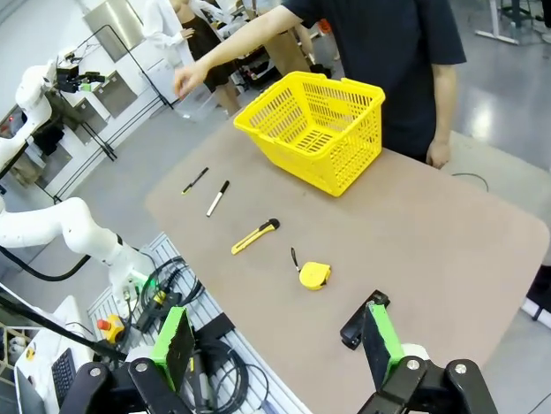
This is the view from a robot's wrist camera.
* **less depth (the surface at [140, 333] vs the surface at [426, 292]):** surface at [426, 292]
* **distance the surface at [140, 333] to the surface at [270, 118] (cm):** 82.0
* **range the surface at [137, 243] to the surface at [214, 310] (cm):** 197.9
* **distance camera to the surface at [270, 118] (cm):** 91.5
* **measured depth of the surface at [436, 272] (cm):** 57.4
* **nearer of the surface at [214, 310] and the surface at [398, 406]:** surface at [398, 406]
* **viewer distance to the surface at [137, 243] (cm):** 260.8
